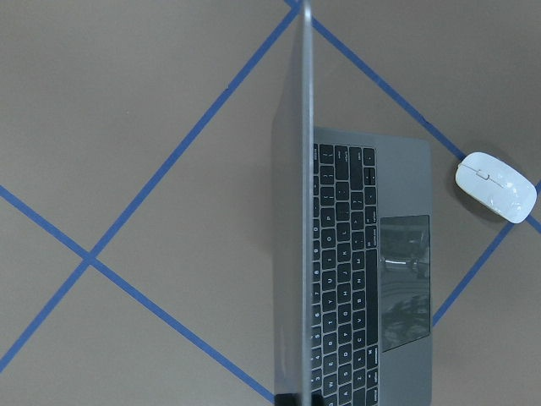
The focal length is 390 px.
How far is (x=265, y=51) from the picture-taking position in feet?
1.601

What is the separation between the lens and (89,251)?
48.0 centimetres

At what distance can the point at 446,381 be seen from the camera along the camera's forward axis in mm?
532

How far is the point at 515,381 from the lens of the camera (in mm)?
544

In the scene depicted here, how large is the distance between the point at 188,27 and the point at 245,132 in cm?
14.3

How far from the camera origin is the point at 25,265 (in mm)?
473

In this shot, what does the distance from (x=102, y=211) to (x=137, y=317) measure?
0.454ft

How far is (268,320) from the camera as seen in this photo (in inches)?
19.99

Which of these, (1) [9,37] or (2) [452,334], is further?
(2) [452,334]

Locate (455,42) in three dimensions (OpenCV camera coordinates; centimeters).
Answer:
(24.1, -21.2, 51.2)

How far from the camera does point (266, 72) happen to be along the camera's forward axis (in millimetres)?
490

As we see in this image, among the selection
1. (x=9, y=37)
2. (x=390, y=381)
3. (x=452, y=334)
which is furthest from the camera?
(x=452, y=334)

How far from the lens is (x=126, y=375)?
1.619 ft

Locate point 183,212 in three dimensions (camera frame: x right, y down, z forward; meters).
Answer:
(-0.109, 0.010, 0.489)

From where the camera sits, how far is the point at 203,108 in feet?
1.589

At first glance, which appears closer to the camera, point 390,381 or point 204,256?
point 390,381

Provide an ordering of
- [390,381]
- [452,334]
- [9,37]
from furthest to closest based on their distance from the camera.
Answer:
[452,334] > [9,37] > [390,381]

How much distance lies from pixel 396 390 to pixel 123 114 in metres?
0.439

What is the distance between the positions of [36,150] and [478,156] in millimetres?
549

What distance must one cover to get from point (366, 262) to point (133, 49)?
1.204 ft

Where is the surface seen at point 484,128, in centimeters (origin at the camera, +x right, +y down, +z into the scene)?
(28.6, -10.1, 52.2)

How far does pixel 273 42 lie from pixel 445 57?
0.227 meters
